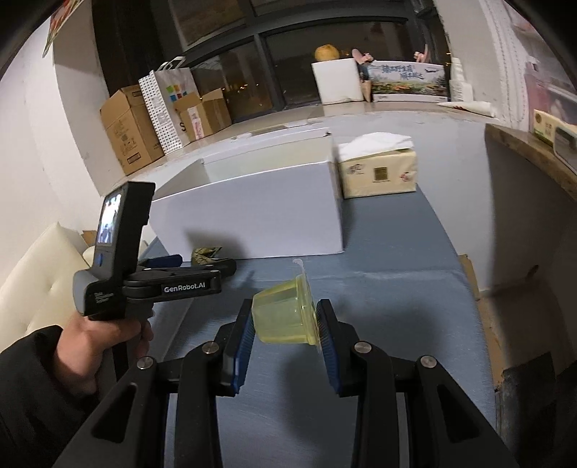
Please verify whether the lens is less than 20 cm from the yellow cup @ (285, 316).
Yes.
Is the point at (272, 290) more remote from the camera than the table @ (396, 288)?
No.
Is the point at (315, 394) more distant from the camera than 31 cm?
No.
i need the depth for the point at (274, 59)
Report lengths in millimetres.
739 mm.
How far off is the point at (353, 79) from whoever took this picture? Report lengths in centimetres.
60 cm.
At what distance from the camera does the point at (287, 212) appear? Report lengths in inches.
10 in.
